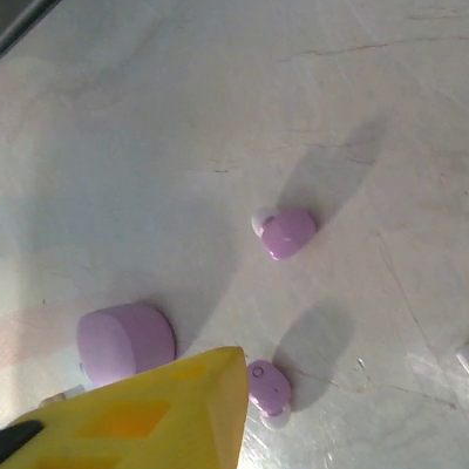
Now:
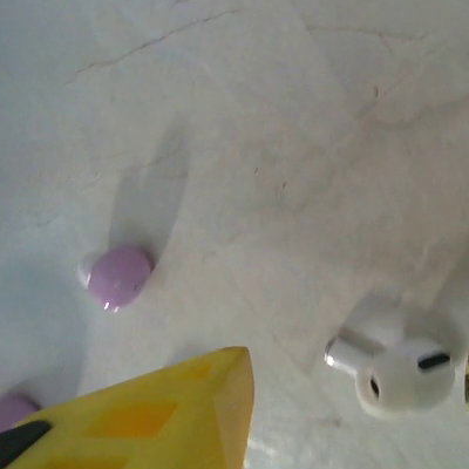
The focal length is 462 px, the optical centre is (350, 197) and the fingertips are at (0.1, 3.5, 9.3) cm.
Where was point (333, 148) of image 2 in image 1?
out of view
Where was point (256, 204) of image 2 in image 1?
[433, 203]
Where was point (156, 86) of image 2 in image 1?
[367, 83]
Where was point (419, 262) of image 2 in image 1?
out of view
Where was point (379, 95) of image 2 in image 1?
out of view
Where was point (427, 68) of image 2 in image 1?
out of view
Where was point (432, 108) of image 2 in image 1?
out of view
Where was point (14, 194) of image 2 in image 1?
[201, 140]
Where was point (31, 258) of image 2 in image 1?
[200, 196]
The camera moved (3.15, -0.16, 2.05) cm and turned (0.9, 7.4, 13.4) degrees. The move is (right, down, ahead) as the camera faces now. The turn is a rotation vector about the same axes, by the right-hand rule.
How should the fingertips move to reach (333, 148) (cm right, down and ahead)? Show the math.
Match in image 1: out of view, so can't triangulate
Estimated depth ≈ 10.6 cm
Right of the camera = (x − centre x) × depth ÷ focal length = (333 − 350) × 10.6 ÷ 462 = -0.4 cm
Down from the camera = (y − centre y) × depth ÷ focal length = (148 − 197) × 10.6 ÷ 462 = -1.1 cm
Offset = (right, down, depth) − fingertips = (-0.4, -1.1, 10.6) − (0.1, 3.5, 9.3) = (-0.5, -4.6, 1.3) cm
Would closing now pinch that exact spot? no
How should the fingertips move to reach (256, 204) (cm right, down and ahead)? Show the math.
Match in image 1: (433, 203)
Lens distortion: small
Without the rotation = (433, 203) rotated by (-0.9, -7.4, -13.4) degrees = (373, 198)
Parallax in x = 373 − 256 = 117 px
Pixels from centre = 373 − 350 = 23 px
Depth = (focal length × move right − pixels from centre × move ahead) ÷ parallax = (462 × 3.15 − 23 × 2.05) ÷ 117 = (1455.3 − 47.15) ÷ 117 = 1408.15 ÷ 117 = 12.0 cm
Right of the camera = (x − centre x) × depth ÷ focal length = (256 − 350) × 12.0 ÷ 462 = -2.4 cm
Down from the camera = (y − centre y) × depth ÷ focal length = (204 − 197) × 12.0 ÷ 462 = 0.2 cm
Offset = (right, down, depth) − fingertips = (-2.4, 0.2, 12.0) − (0.1, 3.5, 9.3) = (-2.5, -3.3, 2.7) cm
Would closing now pinch that exact spot? no
